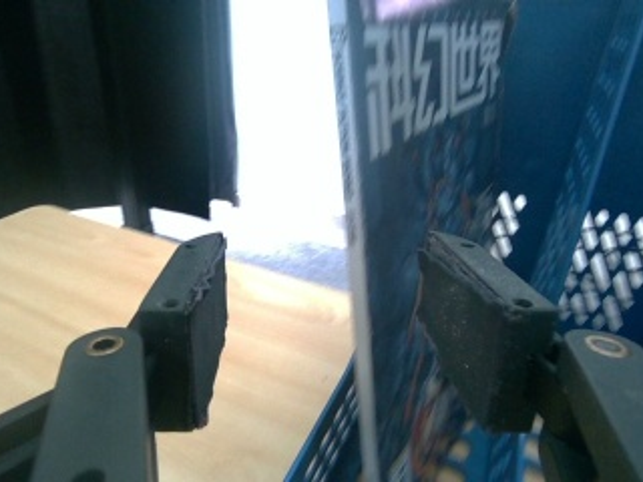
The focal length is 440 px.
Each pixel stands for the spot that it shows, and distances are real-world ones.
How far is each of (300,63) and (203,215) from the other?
2.293 ft

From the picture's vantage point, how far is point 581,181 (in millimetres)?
217

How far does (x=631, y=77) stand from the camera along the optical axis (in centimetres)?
26.2

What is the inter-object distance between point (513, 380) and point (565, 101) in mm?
258

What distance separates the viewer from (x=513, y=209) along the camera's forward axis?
31.7cm

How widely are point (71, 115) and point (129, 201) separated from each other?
1.111 ft

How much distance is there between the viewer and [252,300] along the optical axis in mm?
419

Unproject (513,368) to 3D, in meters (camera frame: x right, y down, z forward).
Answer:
(0.032, 0.021, 0.075)

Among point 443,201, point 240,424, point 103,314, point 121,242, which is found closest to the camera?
point 443,201

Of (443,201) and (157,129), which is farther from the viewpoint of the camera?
(157,129)

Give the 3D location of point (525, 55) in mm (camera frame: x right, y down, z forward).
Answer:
(125, -115, 278)

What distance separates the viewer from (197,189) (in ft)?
4.99

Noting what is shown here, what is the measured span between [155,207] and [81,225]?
3.561ft

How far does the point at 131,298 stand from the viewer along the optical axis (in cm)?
41.0

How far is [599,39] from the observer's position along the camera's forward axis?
26.0 cm

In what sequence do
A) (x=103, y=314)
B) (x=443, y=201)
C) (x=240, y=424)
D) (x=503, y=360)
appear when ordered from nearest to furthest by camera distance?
(x=503, y=360) < (x=443, y=201) < (x=240, y=424) < (x=103, y=314)

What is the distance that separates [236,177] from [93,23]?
2.879 ft

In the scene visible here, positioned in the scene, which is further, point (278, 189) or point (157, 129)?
point (278, 189)

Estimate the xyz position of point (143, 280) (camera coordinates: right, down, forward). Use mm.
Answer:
(-183, 40, 436)

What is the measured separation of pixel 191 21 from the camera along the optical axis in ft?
4.16

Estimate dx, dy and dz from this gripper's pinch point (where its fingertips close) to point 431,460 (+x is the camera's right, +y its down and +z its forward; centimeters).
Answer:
(6.0, 11.4, 13.2)

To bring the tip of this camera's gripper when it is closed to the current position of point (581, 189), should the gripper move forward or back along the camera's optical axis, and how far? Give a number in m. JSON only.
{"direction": "forward", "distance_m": 0.098}

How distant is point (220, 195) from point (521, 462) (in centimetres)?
190.9

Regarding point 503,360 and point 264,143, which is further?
point 264,143

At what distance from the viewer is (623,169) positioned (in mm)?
282

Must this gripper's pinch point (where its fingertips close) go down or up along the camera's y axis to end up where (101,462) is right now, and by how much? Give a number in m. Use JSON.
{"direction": "down", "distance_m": 0.018}

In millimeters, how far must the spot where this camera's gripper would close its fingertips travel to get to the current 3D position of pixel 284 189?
1855
